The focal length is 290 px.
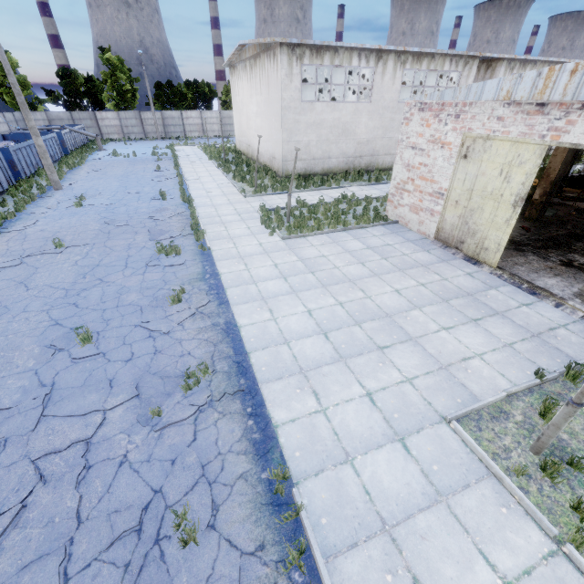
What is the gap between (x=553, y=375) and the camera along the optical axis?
6148 millimetres

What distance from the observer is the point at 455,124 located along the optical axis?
34.4ft

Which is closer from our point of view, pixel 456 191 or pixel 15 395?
pixel 15 395

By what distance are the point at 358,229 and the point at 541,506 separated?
11.1m

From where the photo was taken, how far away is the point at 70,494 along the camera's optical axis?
433cm

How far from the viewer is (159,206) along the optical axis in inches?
644

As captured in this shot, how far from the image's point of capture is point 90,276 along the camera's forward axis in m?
9.80

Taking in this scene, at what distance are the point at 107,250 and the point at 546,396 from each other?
14.2 m

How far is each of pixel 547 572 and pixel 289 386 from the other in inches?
171

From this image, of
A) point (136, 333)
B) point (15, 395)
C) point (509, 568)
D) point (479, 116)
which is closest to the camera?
point (509, 568)

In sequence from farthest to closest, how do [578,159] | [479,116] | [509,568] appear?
[578,159]
[479,116]
[509,568]

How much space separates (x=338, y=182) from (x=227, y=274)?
13.4 metres

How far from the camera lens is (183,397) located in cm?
583

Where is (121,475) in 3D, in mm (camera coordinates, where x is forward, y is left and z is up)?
(4605, 2684, -2900)

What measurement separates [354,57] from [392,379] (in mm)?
22172

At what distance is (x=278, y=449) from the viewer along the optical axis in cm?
496

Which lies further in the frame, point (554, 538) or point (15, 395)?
point (15, 395)

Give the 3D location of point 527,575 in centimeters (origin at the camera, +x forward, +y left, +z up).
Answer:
(365, -295, -355)

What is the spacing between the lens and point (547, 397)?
5.55 metres

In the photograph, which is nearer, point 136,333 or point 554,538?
point 554,538

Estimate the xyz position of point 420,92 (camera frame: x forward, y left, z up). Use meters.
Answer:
(28.23, -12.40, 19.28)

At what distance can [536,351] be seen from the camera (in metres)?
6.93

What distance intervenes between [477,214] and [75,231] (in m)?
16.7
